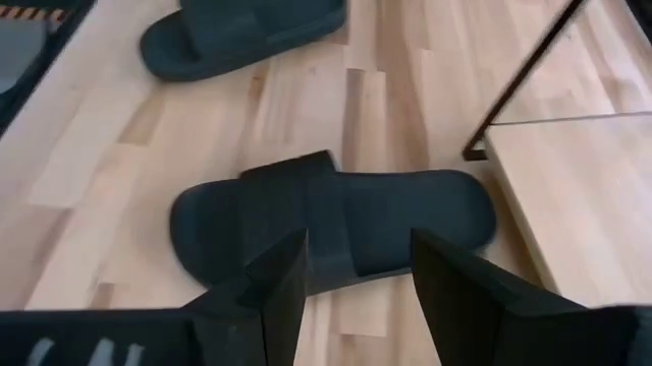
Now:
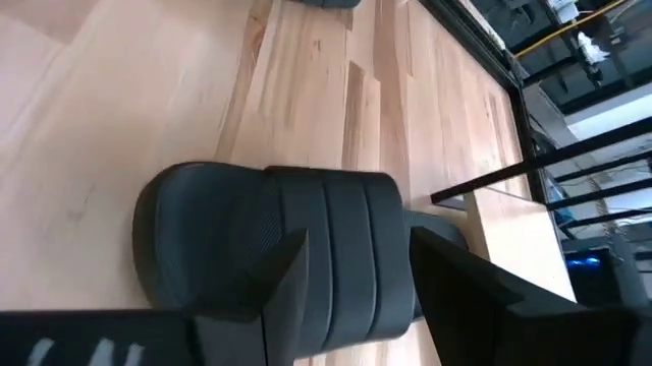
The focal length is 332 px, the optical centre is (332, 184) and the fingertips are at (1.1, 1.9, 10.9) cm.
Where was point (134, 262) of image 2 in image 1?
[179, 260]
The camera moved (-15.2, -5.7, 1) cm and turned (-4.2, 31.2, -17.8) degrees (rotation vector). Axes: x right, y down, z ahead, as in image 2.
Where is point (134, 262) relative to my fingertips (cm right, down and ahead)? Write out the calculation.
In image 1: (179, 260)
Lens distortion: small
Corrected for the turn = (179, 260) rotated by (4.2, -31.2, 17.8) degrees = (-180, 153)
Shift in x = -180 - 134 = -314 px
Pixels from centre = -180 - 332 = -512 px
Depth = (focal length * move right - pixels from centre * move ahead) / shift = (332 * (-15.2) - (-512) * 1) / (-314) = (-5046.4 - (-512)) / (-314) = -4534.4 / (-314) = 14.4 cm
Right of the camera = (x - centre x) * depth / focal length = (134 - 332) * 14.4 / 332 = -8.6 cm
Down from the camera = (y - centre y) * depth / focal length = (262 - 184) * 14.4 / 332 = 3.4 cm
From the fingertips = (right, down, depth) - fingertips = (-8.6, 3.4, 14.4) - (1.1, 1.9, 10.9) = (-9.7, 1.5, 3.5) cm
Between the fingers? no
